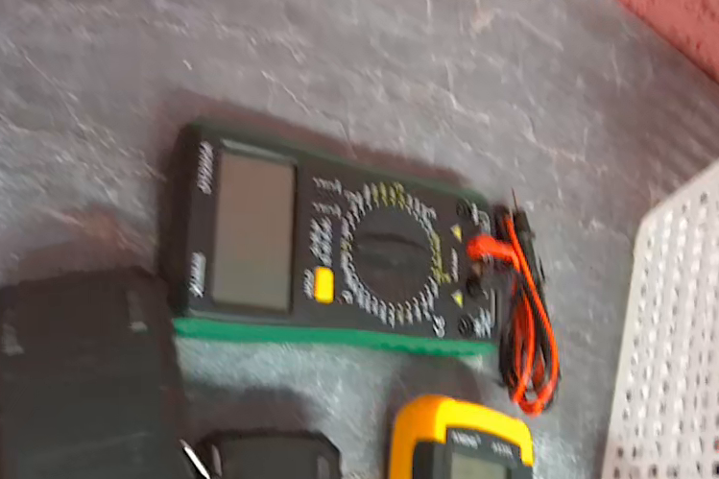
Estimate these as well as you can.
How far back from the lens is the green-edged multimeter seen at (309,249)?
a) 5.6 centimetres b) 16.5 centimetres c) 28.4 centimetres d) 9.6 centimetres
c) 28.4 centimetres

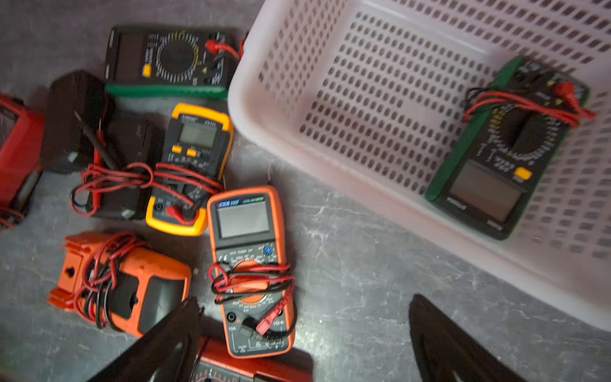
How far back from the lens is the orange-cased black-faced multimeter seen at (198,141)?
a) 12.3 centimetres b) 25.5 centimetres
b) 25.5 centimetres

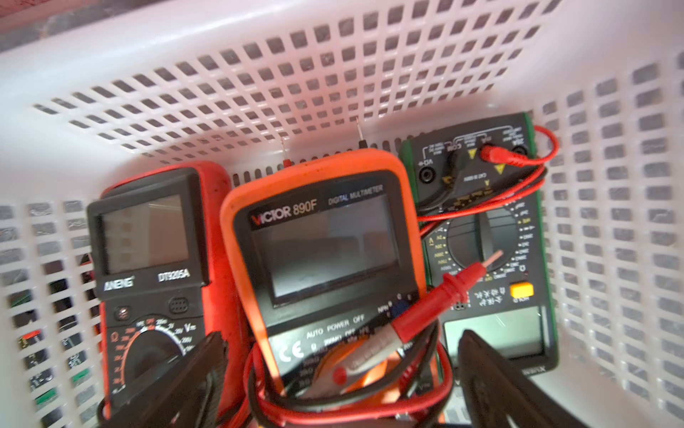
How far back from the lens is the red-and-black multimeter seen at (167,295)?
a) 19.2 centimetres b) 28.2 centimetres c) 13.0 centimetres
c) 13.0 centimetres

